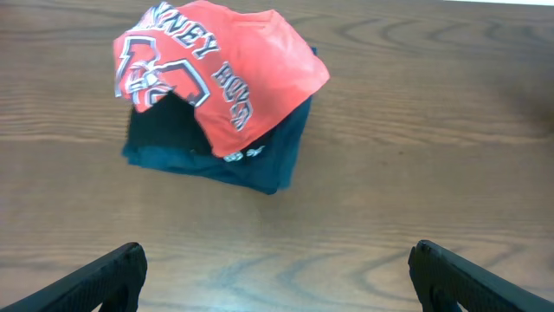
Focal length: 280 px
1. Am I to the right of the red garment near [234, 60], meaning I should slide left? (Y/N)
Y.
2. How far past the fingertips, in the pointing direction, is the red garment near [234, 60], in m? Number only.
0.327
